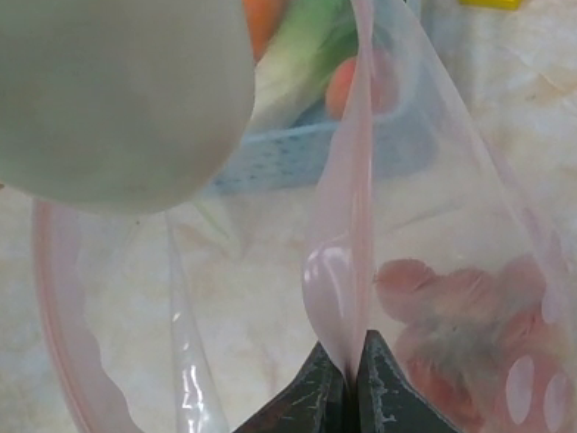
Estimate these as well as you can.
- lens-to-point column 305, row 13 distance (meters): 0.507
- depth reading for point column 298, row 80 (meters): 0.490
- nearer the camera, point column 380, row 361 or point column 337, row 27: point column 380, row 361
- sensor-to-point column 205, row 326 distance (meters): 0.502
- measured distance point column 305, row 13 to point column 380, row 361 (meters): 0.432
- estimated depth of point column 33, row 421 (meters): 0.537
